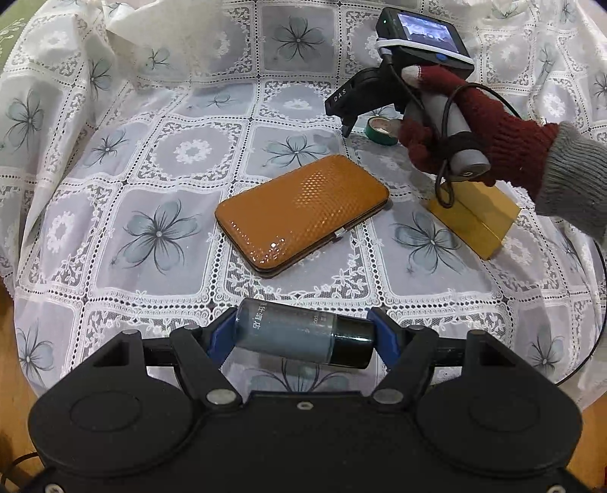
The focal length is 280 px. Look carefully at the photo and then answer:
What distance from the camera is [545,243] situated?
261 mm

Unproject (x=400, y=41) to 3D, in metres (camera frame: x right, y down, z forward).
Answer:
(0.079, -0.173, 0.181)

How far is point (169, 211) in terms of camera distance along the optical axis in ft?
0.783

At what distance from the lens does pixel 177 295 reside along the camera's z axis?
0.191 meters

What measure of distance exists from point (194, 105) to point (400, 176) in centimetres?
31.0

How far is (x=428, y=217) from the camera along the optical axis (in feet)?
0.890

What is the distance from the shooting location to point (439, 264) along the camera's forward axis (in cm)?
23.1

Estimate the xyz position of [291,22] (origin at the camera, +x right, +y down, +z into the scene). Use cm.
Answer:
(-2.1, -32.0, 30.8)

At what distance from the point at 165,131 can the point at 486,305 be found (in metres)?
0.409

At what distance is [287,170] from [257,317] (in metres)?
0.195

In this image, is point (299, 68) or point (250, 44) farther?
point (299, 68)

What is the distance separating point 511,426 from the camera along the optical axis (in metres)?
0.040

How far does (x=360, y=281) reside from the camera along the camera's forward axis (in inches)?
8.46

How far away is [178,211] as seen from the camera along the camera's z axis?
0.240m

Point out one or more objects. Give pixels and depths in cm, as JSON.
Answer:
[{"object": "grey-blue bottle", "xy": [304, 332], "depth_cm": 13.1}]

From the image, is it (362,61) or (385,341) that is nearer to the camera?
(385,341)

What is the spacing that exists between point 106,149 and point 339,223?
0.305 metres

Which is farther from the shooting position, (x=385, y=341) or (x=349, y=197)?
(x=349, y=197)
